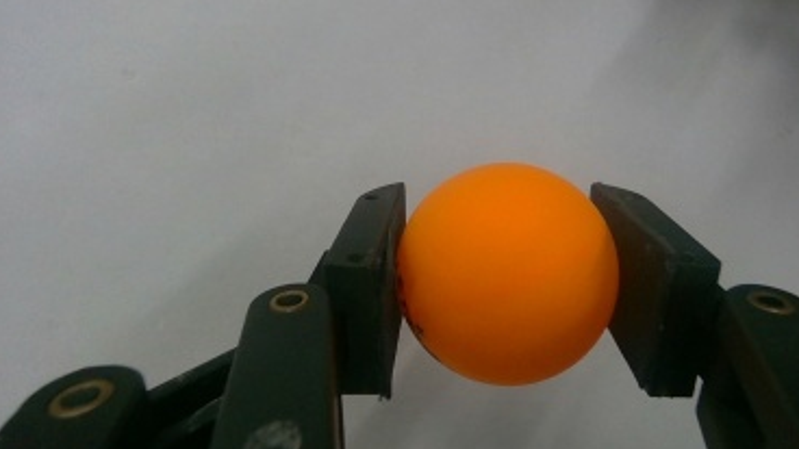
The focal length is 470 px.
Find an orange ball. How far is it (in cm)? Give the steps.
Position in the image: (509, 263)
Edge pixels: (493, 166), (524, 383)
Span in the image = sqrt((524 - 493)**2 + (383 - 166)**2) = 219 px
Real span ~ 3.9 cm
Distance from the camera = focal length * real span / span in the image = 470 * 3.9 / 219 = 8.4 cm
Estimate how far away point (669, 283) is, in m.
0.073
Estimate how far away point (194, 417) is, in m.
0.065
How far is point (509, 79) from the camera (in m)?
0.183
